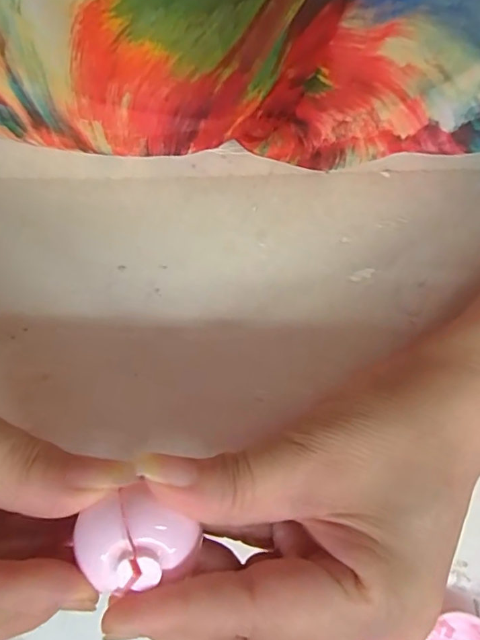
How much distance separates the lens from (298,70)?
0.203 meters

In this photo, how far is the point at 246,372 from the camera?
0.699ft

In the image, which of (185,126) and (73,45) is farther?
(185,126)

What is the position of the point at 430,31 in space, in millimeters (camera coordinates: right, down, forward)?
(64, -96, 173)

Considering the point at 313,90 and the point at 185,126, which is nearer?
the point at 313,90

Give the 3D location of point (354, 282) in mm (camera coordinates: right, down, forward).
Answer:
(52, -17, 224)

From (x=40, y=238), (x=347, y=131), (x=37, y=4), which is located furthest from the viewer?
(x=40, y=238)

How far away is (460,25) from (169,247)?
13.5 cm

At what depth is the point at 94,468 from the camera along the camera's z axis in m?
0.134

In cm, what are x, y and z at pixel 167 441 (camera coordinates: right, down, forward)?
(-3.2, 5.2, 20.7)

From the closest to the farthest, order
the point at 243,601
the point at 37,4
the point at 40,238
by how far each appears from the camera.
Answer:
the point at 243,601
the point at 37,4
the point at 40,238

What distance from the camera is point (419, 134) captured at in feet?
0.686

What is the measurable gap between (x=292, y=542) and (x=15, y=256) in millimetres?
173

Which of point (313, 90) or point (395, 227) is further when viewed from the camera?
point (395, 227)

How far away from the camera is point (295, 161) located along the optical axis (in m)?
0.227

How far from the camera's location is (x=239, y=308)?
0.221 m

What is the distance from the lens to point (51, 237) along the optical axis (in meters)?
0.227

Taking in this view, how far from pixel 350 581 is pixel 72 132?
7.80 inches

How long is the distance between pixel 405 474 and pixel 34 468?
10.3 centimetres

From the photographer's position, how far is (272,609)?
0.119m

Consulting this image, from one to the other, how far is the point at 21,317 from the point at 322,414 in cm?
14.7

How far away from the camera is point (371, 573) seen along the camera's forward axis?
12.2 cm

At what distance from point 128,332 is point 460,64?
164mm
